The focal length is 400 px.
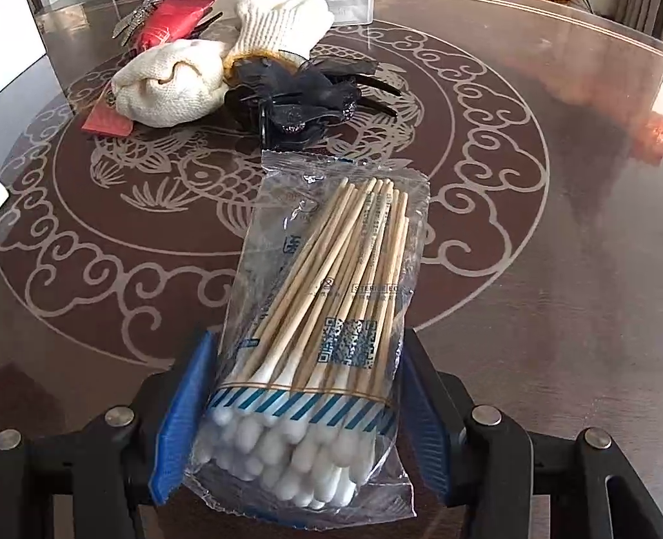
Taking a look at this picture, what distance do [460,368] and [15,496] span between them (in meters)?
0.122

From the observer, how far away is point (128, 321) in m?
0.131

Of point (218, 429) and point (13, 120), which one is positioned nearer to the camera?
point (218, 429)

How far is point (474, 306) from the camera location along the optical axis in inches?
5.26

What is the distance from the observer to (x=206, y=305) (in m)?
0.136

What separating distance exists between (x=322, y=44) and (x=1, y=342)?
0.898 feet

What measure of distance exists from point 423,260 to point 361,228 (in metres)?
0.038

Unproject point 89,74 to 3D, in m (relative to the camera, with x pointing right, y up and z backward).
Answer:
(-0.204, 0.163, -0.260)

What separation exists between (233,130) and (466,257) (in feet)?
0.439

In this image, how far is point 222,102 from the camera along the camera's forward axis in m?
0.189

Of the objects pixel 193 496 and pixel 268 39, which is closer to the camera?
pixel 193 496

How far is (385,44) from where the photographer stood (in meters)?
0.255

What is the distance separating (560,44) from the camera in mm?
276

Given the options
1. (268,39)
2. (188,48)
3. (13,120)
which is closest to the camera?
(188,48)

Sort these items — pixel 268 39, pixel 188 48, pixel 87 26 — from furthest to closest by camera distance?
pixel 87 26, pixel 268 39, pixel 188 48

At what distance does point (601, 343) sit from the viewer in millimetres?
121

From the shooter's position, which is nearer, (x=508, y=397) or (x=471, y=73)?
(x=508, y=397)

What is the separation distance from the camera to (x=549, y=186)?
16.7cm

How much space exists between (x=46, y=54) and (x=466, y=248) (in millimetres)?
476

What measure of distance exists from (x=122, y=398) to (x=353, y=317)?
0.082 metres

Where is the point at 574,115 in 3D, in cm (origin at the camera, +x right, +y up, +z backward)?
(15.8, 9.3, -20.5)

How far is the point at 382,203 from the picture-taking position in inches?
4.92

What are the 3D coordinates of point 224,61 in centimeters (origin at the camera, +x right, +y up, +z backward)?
(-5.8, 11.4, -19.0)
